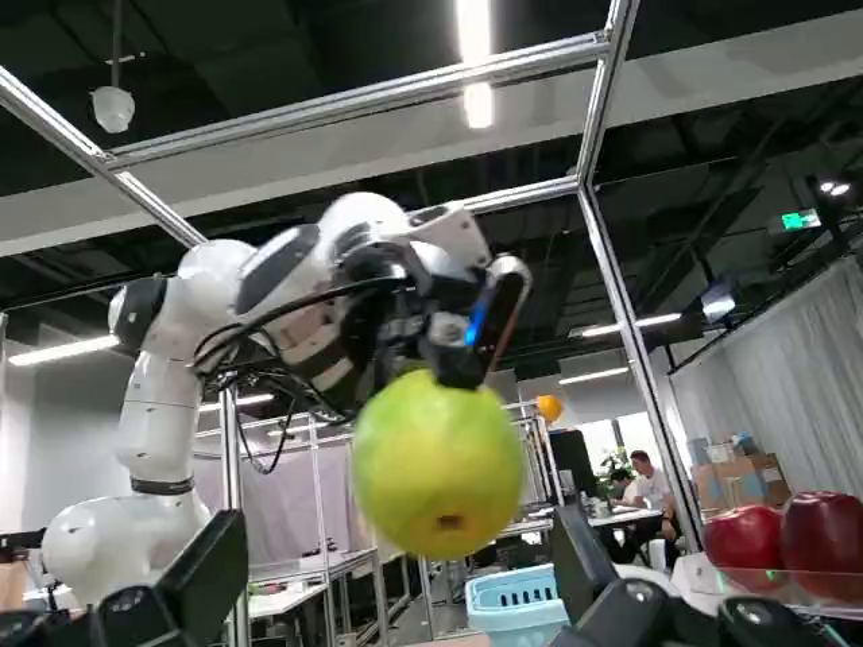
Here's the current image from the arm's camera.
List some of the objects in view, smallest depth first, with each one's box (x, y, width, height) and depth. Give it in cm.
red apple: [782, 492, 81, 109], 42.0 cm
red apple: [704, 505, 79, 87], 47.6 cm
light blue plastic basket: [465, 563, 104, 84], 59.9 cm

